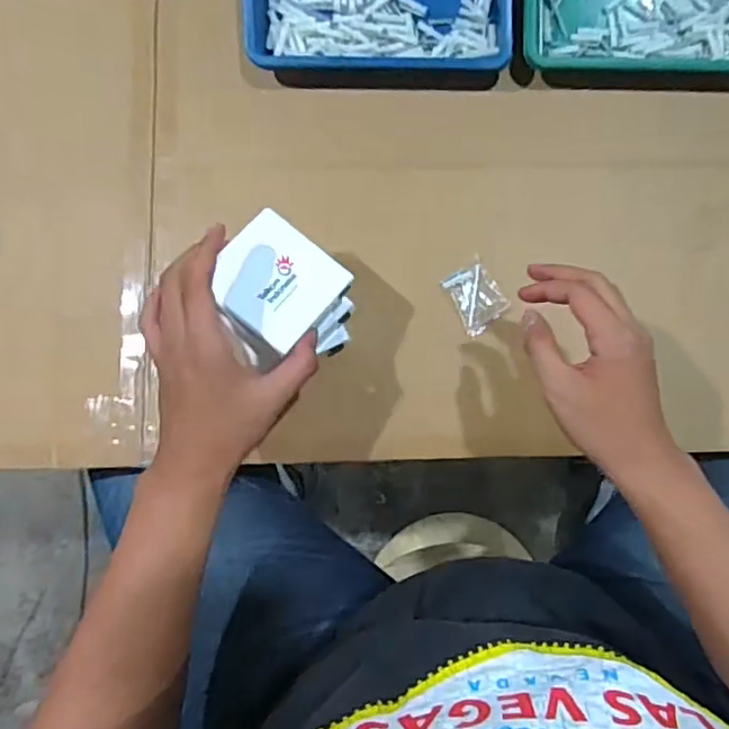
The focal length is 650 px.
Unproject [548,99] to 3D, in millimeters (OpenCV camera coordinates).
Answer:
(181, -258, 601)

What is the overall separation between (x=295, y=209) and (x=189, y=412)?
24.2cm

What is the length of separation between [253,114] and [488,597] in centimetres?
48.5

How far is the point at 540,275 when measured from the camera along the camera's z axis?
1.526 ft

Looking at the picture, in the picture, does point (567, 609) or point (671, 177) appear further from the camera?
point (671, 177)

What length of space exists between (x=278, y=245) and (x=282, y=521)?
0.264 metres

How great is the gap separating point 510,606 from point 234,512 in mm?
269

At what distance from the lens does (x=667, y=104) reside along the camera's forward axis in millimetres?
589

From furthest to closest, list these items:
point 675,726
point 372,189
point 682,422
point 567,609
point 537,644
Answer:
1. point 372,189
2. point 682,422
3. point 567,609
4. point 537,644
5. point 675,726

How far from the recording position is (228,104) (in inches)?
25.29

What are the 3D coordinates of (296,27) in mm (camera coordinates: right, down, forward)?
(-58, -314, 616)

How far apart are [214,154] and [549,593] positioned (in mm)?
492

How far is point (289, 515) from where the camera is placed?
0.648 m

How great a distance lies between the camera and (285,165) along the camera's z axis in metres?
0.634

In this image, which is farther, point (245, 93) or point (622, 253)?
point (245, 93)

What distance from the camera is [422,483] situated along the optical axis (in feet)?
4.225

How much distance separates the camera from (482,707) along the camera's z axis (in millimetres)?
317

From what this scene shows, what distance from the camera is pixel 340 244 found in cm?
60.7

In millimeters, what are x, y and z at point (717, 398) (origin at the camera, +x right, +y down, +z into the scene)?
(320, 31, 538)

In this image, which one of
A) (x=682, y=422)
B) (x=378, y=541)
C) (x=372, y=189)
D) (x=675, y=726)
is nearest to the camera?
(x=675, y=726)

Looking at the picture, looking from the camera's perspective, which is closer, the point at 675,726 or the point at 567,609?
the point at 675,726

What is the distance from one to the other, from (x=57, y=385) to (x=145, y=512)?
9.80 inches

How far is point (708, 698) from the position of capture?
399 millimetres
